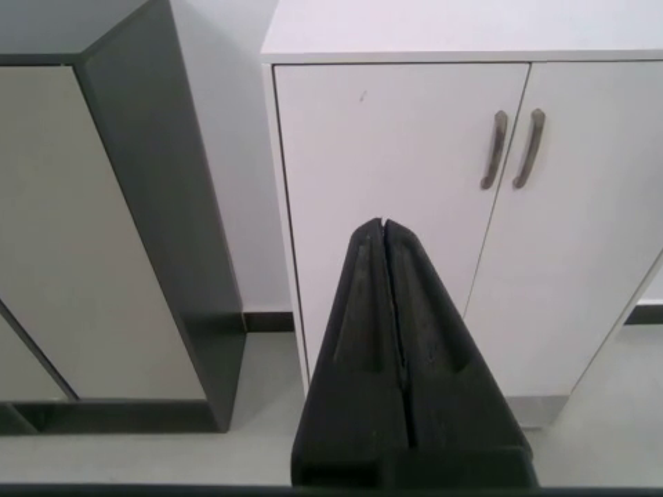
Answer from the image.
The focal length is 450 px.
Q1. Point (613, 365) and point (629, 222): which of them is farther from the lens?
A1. Seen from the camera, of point (613, 365) and point (629, 222) the further one is point (613, 365).

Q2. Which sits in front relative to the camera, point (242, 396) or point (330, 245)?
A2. The nearer to the camera, of point (242, 396) and point (330, 245), is point (330, 245).

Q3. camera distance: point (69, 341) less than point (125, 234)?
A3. no

